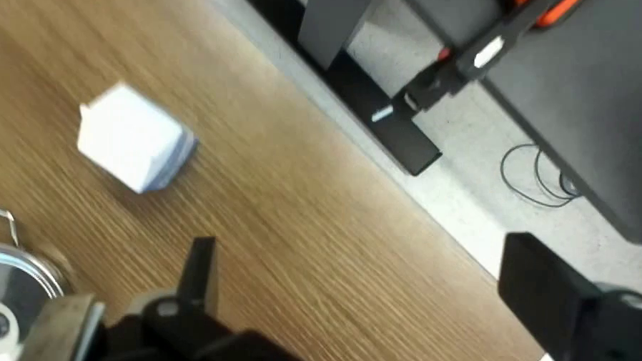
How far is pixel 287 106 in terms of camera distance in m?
0.348

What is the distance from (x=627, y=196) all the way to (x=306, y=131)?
0.217m

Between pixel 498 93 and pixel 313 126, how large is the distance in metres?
0.125

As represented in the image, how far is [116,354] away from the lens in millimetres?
104

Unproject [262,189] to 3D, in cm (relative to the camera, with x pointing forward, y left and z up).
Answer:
(34.7, 4.0, -0.6)

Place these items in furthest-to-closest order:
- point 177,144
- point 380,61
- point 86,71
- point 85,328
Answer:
point 380,61, point 86,71, point 177,144, point 85,328

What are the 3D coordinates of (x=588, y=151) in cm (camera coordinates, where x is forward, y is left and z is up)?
(36.8, -17.7, 1.9)

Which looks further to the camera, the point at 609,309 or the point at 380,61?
the point at 380,61

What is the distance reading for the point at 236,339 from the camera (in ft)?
0.305

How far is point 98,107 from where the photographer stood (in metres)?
0.244

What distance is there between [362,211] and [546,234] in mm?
911

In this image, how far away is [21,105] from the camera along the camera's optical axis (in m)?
0.332

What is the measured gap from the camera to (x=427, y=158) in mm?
1137

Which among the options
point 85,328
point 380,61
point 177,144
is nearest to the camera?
point 85,328

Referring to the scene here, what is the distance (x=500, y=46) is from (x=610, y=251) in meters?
0.988

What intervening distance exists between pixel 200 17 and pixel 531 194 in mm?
957

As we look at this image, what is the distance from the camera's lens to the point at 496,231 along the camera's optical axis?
3.783 ft

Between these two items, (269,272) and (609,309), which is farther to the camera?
(269,272)

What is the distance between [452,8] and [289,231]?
18.2cm

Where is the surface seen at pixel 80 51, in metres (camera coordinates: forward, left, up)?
(0.336, 0.159, 0.085)

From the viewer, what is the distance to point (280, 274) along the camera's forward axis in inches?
13.70

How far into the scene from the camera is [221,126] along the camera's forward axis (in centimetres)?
34.5

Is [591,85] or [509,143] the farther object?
[509,143]
